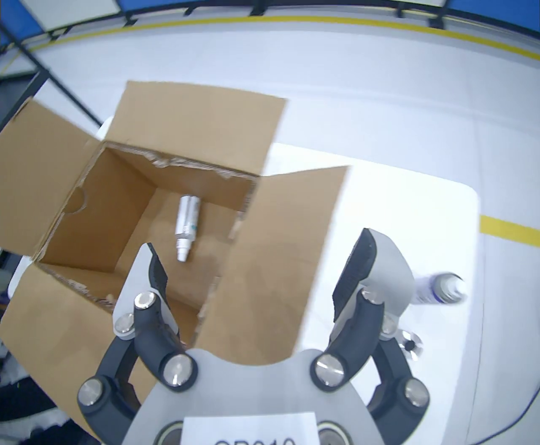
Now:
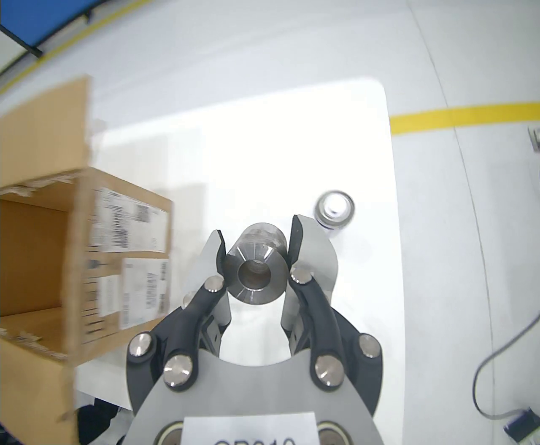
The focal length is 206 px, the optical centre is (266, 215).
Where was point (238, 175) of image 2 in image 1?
[339, 219]
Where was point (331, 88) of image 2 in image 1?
[438, 178]
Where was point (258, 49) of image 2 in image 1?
[333, 100]
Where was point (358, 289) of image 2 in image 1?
[426, 357]
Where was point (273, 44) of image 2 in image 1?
[347, 101]
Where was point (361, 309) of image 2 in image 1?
[425, 375]
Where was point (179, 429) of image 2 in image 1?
on the gripper
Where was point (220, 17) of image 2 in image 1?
[307, 60]
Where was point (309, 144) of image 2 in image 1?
[411, 217]
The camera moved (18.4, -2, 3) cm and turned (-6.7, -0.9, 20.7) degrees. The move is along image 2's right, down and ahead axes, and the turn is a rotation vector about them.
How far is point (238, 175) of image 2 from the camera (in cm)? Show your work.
In image 1: (339, 219)
Lens distortion: small
With the camera's turn undone = (339, 219) rotated by (6.7, 0.9, -20.7) degrees = (336, 168)
Disparity in x = 336 - 238 = 98 px
Pixels from centre = 336 - 266 = 70 px
Depth = (focal length · move right - pixels from centre · move ahead) / disparity = (206 · 18.4 - 70 · 3) / 98 = (3790.4 - 210) / 98 = 3580.4 / 98 = 36.5 cm
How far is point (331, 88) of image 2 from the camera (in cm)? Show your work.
In image 1: (438, 178)
Lens distortion: too large to triangulate
Depth ≈ 34.4 cm
